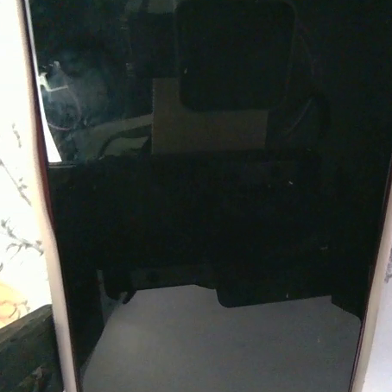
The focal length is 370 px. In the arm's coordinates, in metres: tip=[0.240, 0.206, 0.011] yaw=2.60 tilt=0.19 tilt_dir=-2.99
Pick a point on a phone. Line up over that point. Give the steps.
Phone: at (220, 153)
Going straight down, the gripper lands at: (248, 312)
Error right in the image: about -0.006 m
Error up in the image: about 0.044 m
Image right, in the arm's axes = (cos(yaw), sin(yaw)) = (cos(2.60), sin(2.60)) = (-0.857, 0.516)
Image up, in the arm's axes = (-sin(yaw), cos(yaw)) = (-0.516, -0.857)
Move = error right * image right + error up * image up = -0.006 * (-0.857, 0.516) + 0.044 * (-0.516, -0.857) = (-0.018, -0.041) m
New position = tip + move = (0.240, 0.206) + (-0.018, -0.041) = (0.222, 0.165) m
Distance to move = sqrt((-0.018)^2 + (-0.041)^2) = 0.045 m
Lined up already (within 0.02 m)? 0.045 >= 0.02, so no
